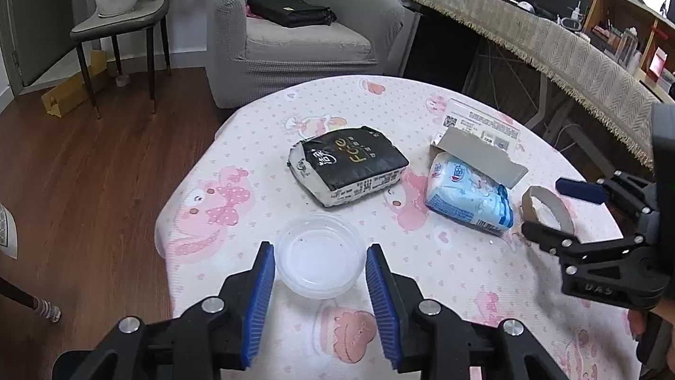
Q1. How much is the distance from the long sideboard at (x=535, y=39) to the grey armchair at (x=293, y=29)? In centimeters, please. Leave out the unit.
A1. 88

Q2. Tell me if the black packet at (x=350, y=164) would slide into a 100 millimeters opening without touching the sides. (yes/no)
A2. Yes.

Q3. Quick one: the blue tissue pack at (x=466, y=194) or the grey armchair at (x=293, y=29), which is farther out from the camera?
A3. grey armchair

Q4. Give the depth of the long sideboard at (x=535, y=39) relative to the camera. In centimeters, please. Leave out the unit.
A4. 70

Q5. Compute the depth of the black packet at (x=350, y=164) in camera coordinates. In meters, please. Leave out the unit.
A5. 0.19

